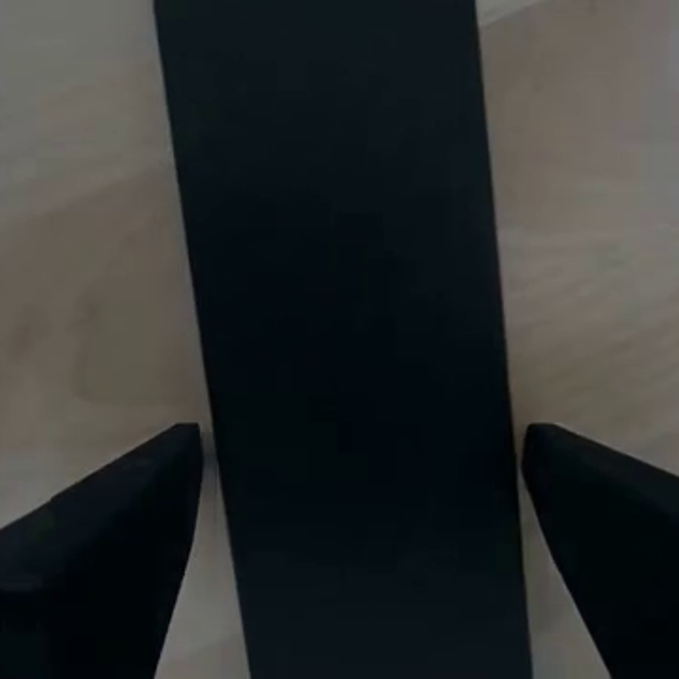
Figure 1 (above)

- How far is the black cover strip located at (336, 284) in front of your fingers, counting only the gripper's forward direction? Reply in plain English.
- Looks like 0.9 cm.
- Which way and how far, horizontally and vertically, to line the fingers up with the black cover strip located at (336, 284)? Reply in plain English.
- Shift 0.6 cm left and 2.8 cm up.
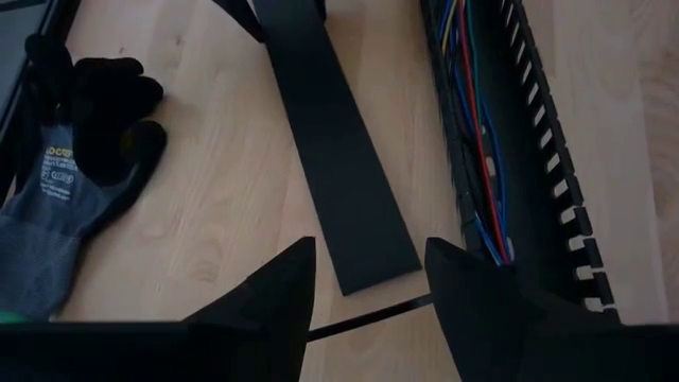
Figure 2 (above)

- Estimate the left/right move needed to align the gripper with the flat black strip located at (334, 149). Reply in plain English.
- Best guess: 1.6 cm left.
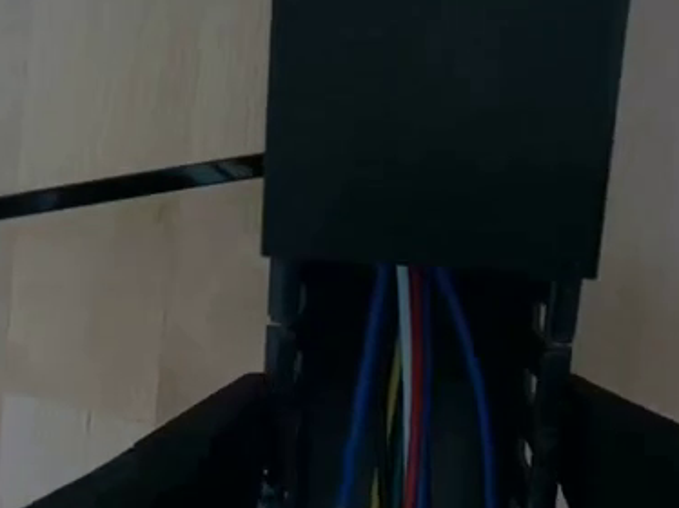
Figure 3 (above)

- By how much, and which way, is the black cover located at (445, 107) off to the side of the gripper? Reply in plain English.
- 0.2 cm right, more or less.
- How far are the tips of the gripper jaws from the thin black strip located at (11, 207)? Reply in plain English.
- I'd put it at 11.1 cm.
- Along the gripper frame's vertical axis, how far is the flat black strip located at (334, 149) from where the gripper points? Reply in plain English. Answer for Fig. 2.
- Estimate: 0.3 cm up.
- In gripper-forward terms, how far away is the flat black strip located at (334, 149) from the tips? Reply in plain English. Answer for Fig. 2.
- 14.1 cm in the pointing direction.
